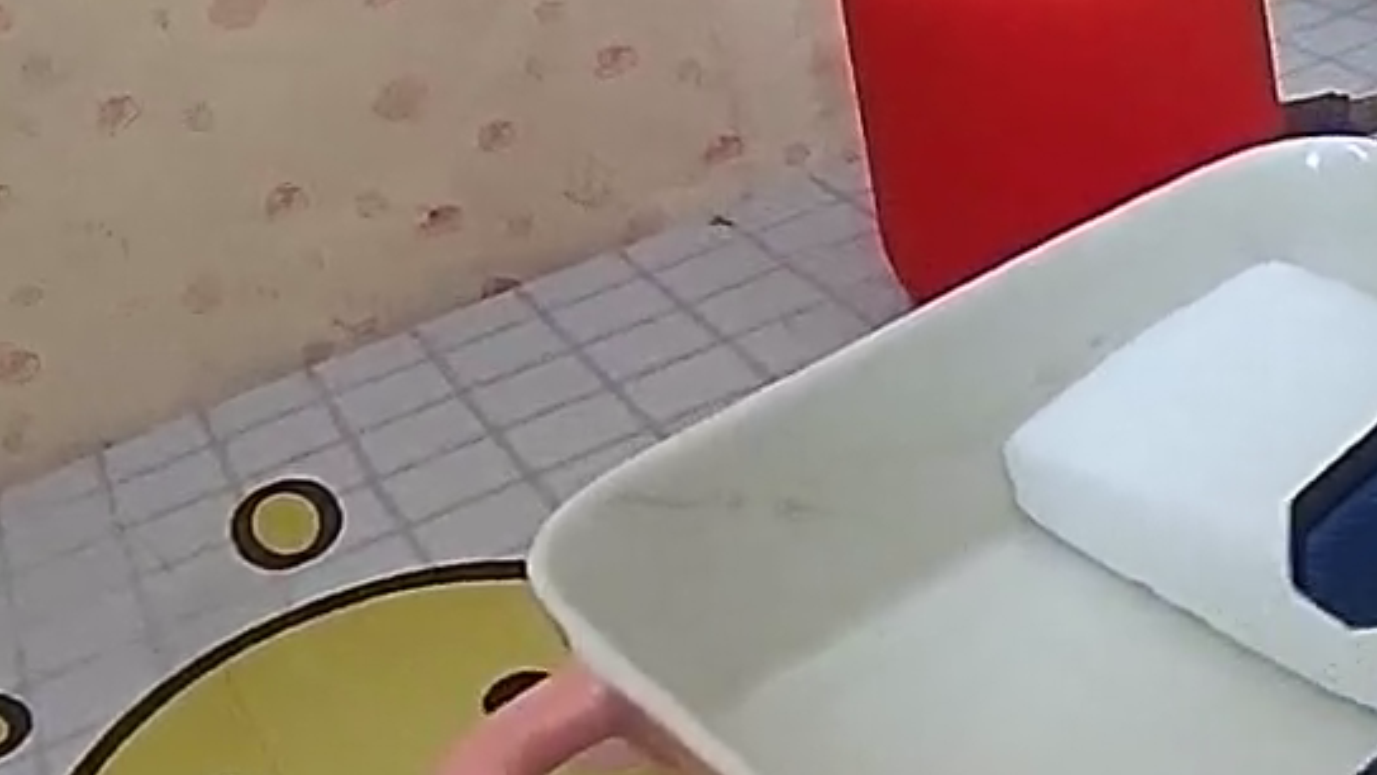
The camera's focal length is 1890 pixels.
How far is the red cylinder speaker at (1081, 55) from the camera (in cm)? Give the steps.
Real size ≈ 7.4 cm
Endpoints: (853, 98), (1269, 20)
Size in the image = √((1269 - 853)² + (98 - 20)²) = 423 px
Depth = focal length · real size / size in the image = 1890 · 7.4 / 423 = 33.1 cm
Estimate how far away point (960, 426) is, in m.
0.268
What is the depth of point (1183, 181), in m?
0.288
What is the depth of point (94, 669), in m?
0.302
